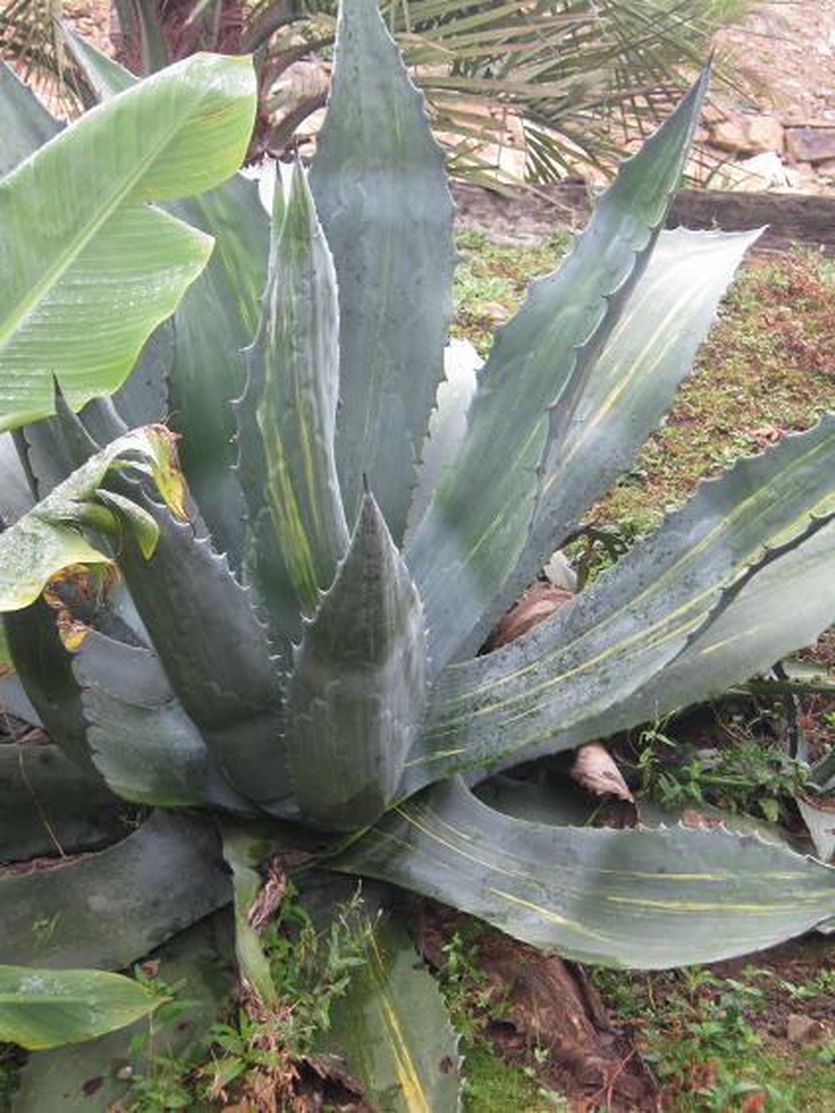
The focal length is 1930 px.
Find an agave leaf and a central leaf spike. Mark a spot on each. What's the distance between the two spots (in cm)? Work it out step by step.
Agave leaf: at (531, 387), depth ≈ 298.1 cm
Central leaf spike: at (358, 683), depth ≈ 252.2 cm
Offset in the image plane ≈ 49.6 cm
Depth offset = 298.1 − 252.2 = 45.9 cm
Distance = √(offset in the image plane² + depth offset²) = √(49.6² + 45.9²) = 67.6 cm
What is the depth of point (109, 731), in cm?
263.4
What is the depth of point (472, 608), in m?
2.907
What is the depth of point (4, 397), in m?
2.610
